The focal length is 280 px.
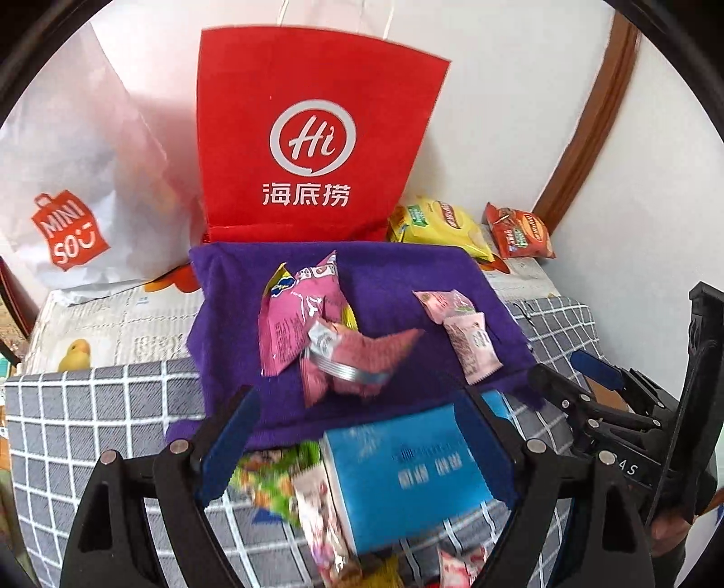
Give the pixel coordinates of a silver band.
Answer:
(347,372)

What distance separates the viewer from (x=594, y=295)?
46.5cm

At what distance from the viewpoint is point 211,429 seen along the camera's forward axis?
7.6cm

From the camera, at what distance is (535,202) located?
1.789 ft

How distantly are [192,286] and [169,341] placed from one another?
74 millimetres

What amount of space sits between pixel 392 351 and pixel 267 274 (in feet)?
0.551

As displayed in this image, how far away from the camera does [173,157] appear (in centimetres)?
23.3

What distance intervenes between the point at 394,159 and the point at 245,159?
0.155 metres

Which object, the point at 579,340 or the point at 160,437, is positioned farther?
the point at 579,340

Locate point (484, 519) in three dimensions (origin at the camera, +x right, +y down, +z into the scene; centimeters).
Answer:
(12.0, 19.2, 18.8)

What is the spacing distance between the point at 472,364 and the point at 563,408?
0.502ft

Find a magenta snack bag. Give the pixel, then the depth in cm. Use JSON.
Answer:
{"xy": [294, 326], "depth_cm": 22.0}

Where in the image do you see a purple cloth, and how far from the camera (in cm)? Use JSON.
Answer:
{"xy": [398, 281], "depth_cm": 34.4}

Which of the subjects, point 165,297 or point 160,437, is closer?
point 160,437

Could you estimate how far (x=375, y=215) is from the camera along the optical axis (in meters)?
0.319

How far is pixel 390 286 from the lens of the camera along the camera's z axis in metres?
0.337

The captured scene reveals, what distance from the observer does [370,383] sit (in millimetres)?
196

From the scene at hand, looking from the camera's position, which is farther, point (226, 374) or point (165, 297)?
point (165, 297)

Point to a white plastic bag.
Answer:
(77, 149)

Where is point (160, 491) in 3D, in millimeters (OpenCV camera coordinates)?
(-50, 45, 46)

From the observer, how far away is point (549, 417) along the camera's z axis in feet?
0.881
